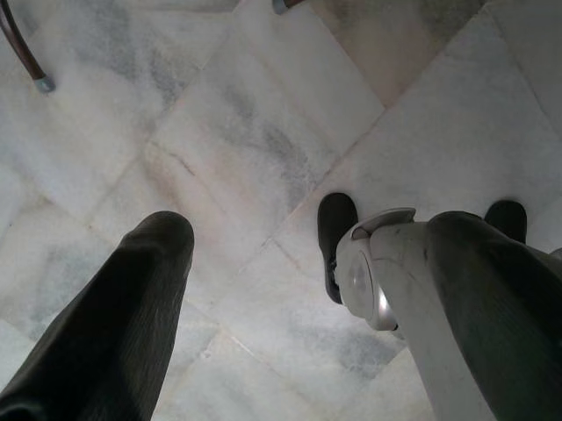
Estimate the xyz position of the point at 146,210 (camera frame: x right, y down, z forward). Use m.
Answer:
(-0.234, 0.005, 0.600)

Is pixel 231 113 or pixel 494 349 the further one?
pixel 231 113

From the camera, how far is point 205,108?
22.73 inches

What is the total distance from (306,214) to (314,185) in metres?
0.050

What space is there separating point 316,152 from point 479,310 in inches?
20.35

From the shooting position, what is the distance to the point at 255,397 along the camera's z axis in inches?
24.61

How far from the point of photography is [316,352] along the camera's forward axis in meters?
0.613

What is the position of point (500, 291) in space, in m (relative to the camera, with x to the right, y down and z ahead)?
(0.043, 0.017, 0.070)

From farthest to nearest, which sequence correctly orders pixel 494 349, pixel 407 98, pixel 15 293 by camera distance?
pixel 15 293, pixel 407 98, pixel 494 349

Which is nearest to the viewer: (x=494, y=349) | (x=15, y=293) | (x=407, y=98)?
(x=494, y=349)

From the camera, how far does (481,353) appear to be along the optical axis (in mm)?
74

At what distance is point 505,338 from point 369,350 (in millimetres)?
594

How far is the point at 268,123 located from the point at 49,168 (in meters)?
0.378

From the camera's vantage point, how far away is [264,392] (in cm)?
62.4

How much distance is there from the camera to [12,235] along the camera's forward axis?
2.002ft

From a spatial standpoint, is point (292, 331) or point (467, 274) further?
point (292, 331)

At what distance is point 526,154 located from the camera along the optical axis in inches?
22.27

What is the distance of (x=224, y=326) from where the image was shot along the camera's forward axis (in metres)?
0.614

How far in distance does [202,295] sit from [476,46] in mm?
598

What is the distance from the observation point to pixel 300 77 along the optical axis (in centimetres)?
56.6

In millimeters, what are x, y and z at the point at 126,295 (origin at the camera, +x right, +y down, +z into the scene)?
(-29, 16, 65)

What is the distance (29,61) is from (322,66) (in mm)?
447

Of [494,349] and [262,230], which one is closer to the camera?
[494,349]
